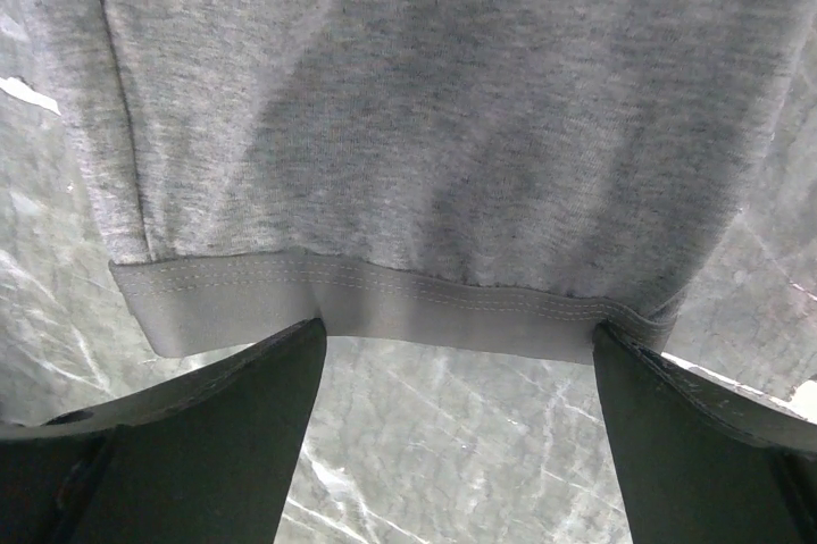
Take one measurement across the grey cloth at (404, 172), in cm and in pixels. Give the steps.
True size ~ 18.3 cm
Endpoints: (83, 172), (757, 172)
Size in pixels = 757 - 83 = 674 px
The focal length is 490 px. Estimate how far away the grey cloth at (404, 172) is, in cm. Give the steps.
Distance from the camera = focal length * true size / size in pixels = 490 * 18.3 / 674 = 13.3 cm
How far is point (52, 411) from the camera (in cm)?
20.1
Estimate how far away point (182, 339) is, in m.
0.163
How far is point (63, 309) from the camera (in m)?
0.174
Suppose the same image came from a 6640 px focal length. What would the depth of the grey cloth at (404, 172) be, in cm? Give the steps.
Distance from the camera = focal length * true size / size in pixels = 6640 * 18.3 / 674 = 180.3 cm
